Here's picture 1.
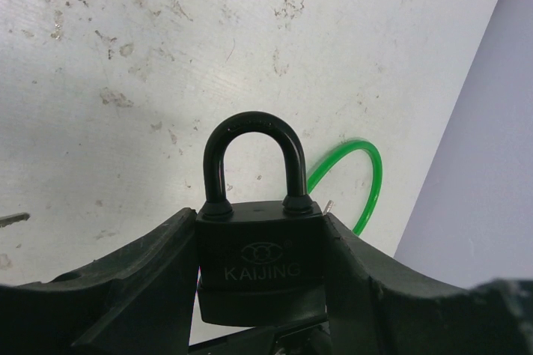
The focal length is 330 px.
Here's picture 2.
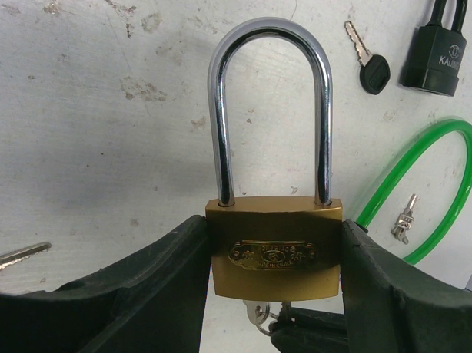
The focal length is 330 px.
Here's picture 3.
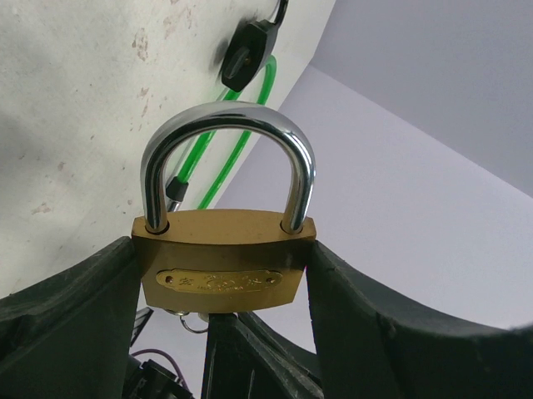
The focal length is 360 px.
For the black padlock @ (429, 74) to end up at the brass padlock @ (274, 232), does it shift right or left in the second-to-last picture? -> left
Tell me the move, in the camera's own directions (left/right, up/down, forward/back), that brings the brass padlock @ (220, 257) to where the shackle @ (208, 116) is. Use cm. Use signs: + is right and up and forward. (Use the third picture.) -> (-0.2, 4.5, -2.7)
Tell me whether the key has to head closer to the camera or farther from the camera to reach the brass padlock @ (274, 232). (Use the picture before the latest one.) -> closer
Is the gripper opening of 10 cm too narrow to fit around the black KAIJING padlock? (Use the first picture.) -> No.
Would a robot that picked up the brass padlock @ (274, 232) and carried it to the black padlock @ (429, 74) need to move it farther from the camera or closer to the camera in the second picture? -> farther
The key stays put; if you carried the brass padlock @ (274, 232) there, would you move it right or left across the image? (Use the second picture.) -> right
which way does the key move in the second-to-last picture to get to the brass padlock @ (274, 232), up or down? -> down
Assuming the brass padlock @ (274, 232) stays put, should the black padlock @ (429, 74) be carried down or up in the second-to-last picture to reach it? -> down
